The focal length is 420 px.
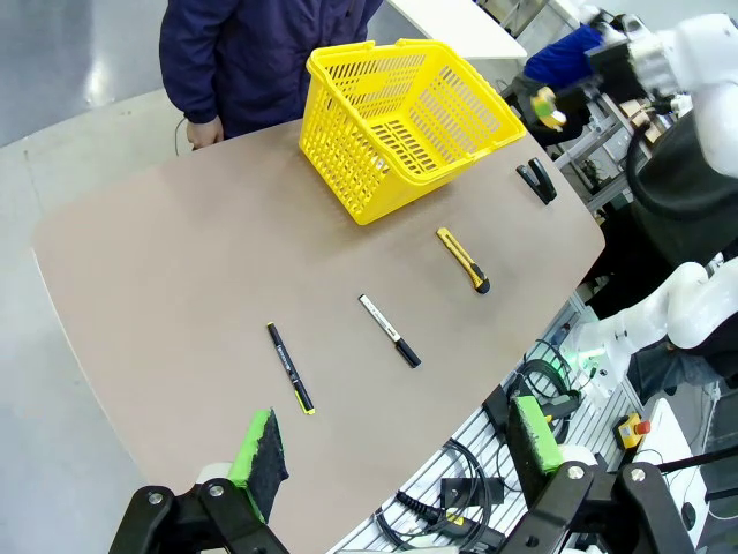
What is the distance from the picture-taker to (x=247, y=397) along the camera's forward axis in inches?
19.92

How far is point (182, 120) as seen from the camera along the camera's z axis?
1.657 meters

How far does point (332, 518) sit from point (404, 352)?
0.265 metres

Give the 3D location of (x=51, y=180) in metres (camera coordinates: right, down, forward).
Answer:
(-1.256, -0.398, 1.302)

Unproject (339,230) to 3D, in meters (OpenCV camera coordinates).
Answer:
(-0.043, -0.081, 0.669)

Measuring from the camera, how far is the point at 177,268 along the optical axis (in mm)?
531

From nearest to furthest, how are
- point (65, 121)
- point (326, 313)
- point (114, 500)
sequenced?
point (326, 313), point (114, 500), point (65, 121)

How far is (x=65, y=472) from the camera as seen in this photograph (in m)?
0.964

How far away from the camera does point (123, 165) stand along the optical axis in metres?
1.475

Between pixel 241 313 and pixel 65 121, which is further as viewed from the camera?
pixel 65 121

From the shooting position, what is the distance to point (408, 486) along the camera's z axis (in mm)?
691

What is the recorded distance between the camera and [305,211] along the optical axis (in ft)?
2.152

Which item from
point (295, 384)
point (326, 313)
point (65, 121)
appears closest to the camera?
point (295, 384)

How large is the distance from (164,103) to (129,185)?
1.452m

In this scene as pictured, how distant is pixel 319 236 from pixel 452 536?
58.6cm

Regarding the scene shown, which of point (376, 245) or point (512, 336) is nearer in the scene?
point (376, 245)

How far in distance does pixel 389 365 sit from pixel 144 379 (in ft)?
1.128

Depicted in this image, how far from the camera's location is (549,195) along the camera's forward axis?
95.6 cm

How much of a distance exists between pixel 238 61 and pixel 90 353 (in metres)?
0.596

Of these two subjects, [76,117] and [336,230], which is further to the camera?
[76,117]

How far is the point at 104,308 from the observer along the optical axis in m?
0.466

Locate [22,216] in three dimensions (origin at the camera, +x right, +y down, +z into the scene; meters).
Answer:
(-1.305, -0.243, 1.192)

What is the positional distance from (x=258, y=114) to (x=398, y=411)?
26.06 inches
